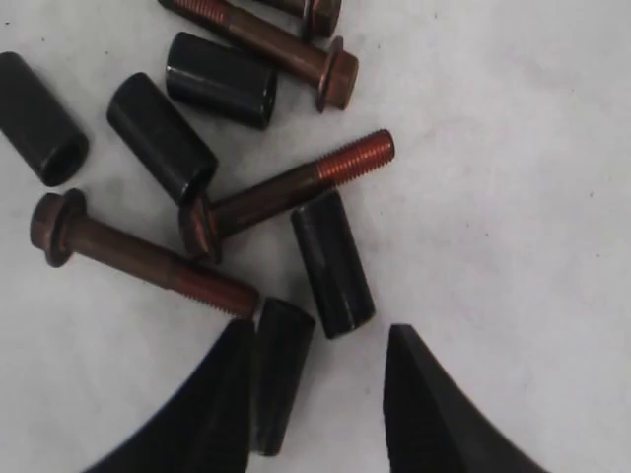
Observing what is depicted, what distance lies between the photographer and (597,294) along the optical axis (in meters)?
0.162

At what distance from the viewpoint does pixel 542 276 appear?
0.531 ft

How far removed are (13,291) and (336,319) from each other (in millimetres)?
102

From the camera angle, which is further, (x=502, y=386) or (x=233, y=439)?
(x=502, y=386)

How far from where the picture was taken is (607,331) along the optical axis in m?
0.162

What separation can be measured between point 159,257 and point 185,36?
6.9 centimetres

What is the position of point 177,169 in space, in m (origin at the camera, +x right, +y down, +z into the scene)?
(-0.041, -0.014, 0.145)

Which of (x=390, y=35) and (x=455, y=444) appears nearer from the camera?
(x=455, y=444)

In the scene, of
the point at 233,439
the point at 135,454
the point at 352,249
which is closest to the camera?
the point at 135,454

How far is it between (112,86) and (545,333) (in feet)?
0.539

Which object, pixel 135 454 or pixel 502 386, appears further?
pixel 502 386

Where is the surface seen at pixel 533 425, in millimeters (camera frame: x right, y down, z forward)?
(70, 68, 159)

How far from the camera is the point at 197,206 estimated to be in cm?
15.0

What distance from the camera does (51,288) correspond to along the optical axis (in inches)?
6.12

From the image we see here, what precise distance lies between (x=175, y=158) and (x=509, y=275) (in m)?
0.113

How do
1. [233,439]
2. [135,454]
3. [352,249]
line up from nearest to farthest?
[135,454] → [233,439] → [352,249]

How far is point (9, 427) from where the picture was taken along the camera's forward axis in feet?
0.502

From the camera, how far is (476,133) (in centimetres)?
16.4

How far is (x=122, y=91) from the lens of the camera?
145 mm

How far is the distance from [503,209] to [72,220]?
137 millimetres

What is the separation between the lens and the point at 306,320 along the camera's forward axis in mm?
152

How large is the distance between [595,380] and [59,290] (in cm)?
17.5

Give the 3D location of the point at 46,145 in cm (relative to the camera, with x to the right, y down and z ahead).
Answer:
(-8.1, -2.1, 14.8)
